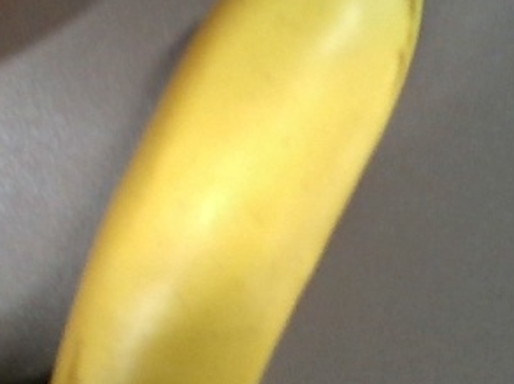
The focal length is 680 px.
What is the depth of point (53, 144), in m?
0.143
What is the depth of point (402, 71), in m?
0.112
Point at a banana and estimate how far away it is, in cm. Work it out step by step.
Position in the image: (269, 121)
Endpoints: (106, 219), (304, 285)
Span in pixels = √((304 − 106)² + (285 − 219)²) = 209 px
Real span ≈ 3.6 cm
Depth = focal length × real span / span in pixels = 680 × 3.6 / 209 = 11.7 cm
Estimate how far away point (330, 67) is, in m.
0.107
